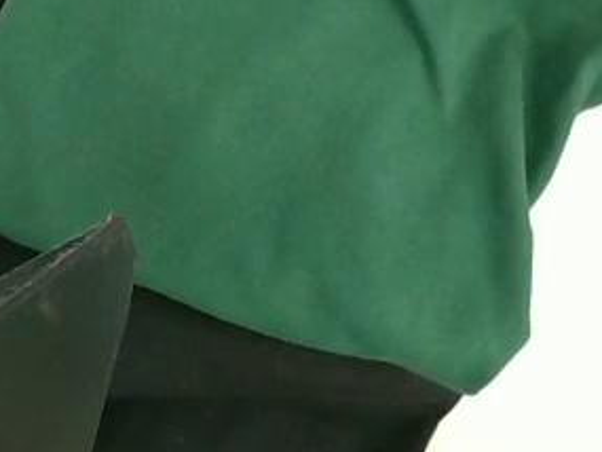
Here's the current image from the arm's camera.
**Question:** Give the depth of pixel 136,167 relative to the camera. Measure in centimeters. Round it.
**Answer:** Close to 21 centimeters.

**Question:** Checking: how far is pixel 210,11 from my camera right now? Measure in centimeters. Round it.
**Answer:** Close to 21 centimeters.

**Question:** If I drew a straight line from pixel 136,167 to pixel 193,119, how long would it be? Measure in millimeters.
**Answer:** The distance is about 19 millimeters.

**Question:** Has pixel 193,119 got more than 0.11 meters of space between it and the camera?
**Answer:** Yes.

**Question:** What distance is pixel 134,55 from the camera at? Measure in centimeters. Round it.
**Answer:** Maybe 21 centimeters.

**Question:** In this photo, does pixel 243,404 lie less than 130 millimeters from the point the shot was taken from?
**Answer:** No.

